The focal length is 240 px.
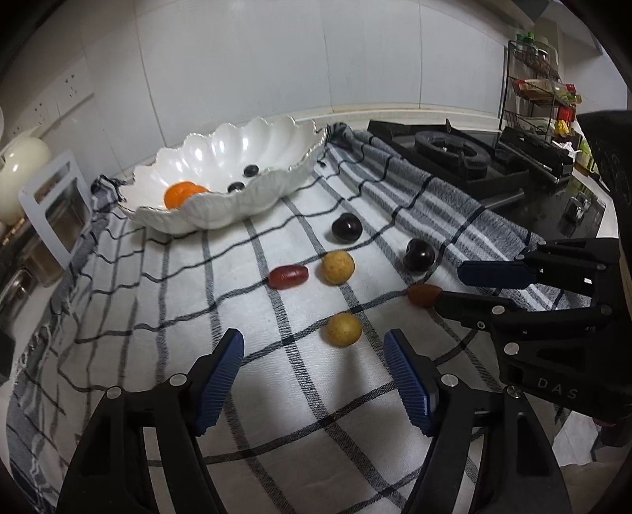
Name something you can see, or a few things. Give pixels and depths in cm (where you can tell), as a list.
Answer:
- cloth (166, 301): 19.2 cm
- spice rack (537, 91)
- white scalloped bowl (261, 138): 36.2 cm

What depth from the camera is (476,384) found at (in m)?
0.123

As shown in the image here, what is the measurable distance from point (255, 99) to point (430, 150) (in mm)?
318

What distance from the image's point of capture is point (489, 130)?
0.530m

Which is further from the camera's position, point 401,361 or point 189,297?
point 189,297

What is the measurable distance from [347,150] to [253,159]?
0.502 feet

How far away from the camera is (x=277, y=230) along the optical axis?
0.244 metres

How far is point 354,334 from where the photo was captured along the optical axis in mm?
147

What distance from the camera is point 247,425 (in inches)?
4.86

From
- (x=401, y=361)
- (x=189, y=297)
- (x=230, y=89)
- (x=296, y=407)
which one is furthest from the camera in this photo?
(x=230, y=89)

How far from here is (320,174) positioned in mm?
315

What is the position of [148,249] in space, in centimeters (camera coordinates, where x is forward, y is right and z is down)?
(23.7, -19.3, -2.2)

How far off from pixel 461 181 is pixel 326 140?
23.7 centimetres

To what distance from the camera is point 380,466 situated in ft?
0.328

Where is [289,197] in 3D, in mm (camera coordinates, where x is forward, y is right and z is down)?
(283, -29, -85)

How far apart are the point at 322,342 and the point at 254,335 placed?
4.9 centimetres

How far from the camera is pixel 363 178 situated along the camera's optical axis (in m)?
0.277

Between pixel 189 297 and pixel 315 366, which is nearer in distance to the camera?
pixel 315 366
